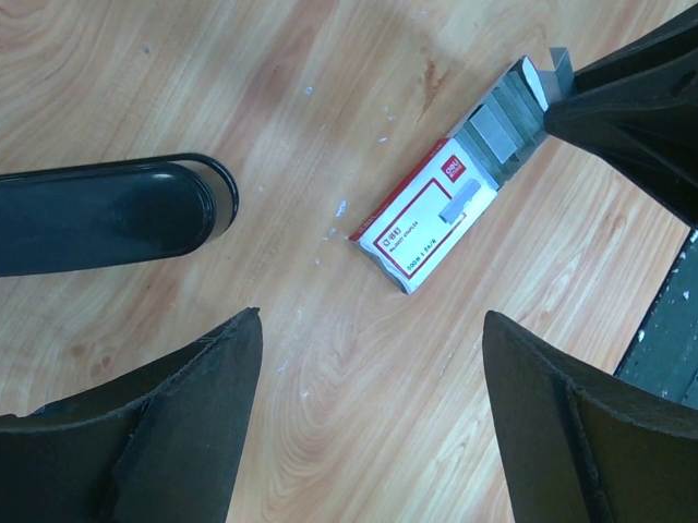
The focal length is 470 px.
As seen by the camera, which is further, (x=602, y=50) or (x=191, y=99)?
(x=602, y=50)

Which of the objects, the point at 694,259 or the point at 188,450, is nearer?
the point at 188,450

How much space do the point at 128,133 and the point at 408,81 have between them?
12.4 centimetres

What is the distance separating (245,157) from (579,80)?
0.14m

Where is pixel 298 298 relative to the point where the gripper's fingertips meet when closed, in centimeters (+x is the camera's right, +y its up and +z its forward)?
(-3.1, 0.2, 7.3)

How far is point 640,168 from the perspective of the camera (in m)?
0.18

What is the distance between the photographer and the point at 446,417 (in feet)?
0.85

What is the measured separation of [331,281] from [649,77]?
149 millimetres

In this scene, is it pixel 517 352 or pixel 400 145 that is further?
pixel 400 145

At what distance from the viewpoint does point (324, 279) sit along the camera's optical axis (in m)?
0.22

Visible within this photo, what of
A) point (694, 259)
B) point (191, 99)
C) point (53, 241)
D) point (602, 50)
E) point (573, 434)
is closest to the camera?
point (573, 434)

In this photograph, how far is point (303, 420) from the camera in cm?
23.2

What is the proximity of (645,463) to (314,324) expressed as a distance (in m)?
0.18

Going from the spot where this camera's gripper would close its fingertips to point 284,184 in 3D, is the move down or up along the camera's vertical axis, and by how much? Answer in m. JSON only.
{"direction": "up", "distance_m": 0.053}

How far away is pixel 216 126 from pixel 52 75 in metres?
0.06

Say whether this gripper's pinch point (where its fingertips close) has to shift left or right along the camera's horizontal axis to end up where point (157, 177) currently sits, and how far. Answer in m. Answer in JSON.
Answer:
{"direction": "left", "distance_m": 0.060}

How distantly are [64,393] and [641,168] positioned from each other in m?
0.25

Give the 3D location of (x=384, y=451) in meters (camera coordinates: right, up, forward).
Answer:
(0.019, -0.102, 0.250)

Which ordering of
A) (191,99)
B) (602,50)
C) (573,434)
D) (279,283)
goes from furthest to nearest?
(602,50) > (279,283) > (191,99) > (573,434)

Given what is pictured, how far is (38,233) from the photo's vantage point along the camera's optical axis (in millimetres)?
132

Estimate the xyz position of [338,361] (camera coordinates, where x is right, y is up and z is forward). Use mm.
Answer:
(-5, -49, 233)

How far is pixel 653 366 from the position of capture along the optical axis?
29.9cm

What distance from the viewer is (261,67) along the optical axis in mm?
201

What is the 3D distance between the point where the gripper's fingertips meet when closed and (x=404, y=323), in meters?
0.10

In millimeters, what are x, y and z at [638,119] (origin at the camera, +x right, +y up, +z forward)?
(101, 50, 158)

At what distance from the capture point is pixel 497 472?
10.86 inches

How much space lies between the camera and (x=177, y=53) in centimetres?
19.1
